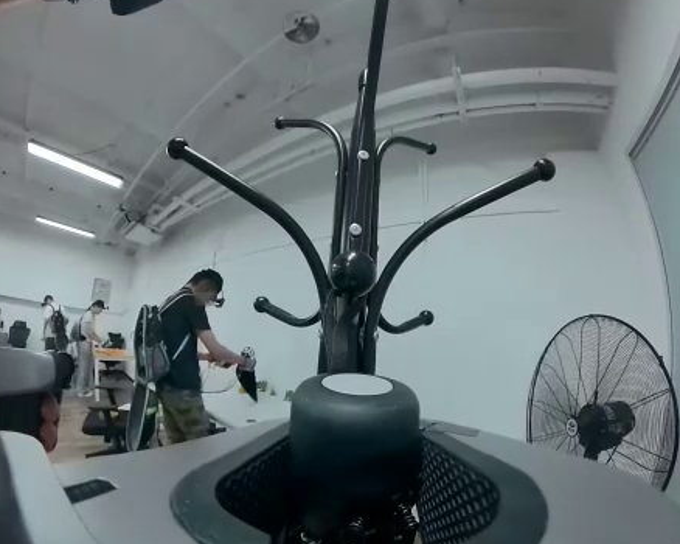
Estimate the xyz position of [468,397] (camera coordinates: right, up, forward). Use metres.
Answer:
(0.736, -0.710, 1.115)

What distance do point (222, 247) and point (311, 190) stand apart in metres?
1.33

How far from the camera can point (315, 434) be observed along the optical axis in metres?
0.07

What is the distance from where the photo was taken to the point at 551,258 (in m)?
1.08

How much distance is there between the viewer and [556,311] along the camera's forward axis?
1.00m

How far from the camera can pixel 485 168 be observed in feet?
4.78

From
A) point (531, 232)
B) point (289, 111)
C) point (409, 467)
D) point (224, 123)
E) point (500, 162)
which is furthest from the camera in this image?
point (224, 123)

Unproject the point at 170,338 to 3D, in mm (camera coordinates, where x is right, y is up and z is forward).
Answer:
(-885, -316, 1049)

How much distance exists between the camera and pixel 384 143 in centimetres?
31.2

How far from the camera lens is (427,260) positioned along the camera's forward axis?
4.846 ft

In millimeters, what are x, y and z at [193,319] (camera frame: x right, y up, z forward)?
(-776, -232, 1122)

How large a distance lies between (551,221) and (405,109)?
1.16 metres

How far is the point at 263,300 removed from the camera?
29.6 cm

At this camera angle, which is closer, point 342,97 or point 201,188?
point 342,97

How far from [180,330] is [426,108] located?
191.4 cm

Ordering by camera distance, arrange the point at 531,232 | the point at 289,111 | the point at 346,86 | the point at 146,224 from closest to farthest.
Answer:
the point at 531,232
the point at 346,86
the point at 289,111
the point at 146,224

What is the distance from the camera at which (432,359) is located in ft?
4.21

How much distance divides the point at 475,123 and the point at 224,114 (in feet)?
8.67

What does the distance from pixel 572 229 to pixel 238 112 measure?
10.645 feet

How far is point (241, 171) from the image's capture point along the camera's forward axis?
2040 mm

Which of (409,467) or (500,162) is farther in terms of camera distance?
(500,162)

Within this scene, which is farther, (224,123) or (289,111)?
(224,123)

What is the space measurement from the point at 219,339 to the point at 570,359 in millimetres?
2774
